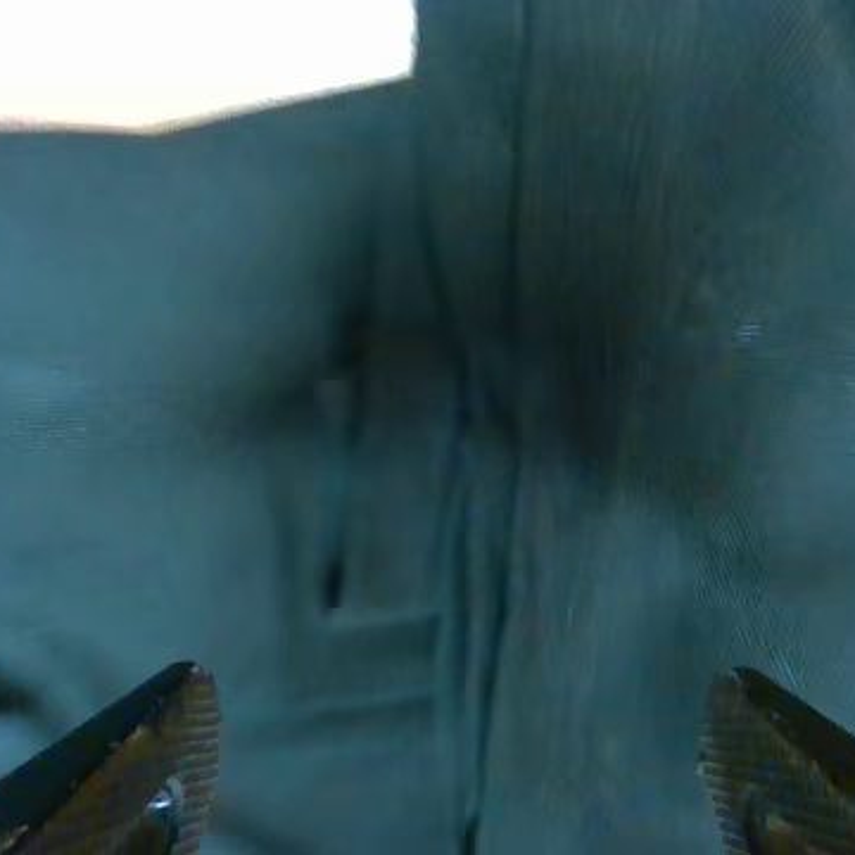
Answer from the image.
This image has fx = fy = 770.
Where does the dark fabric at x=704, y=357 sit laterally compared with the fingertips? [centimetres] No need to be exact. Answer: 4 centimetres right
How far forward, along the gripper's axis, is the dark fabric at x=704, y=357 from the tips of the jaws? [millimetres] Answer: Approx. 60 millimetres
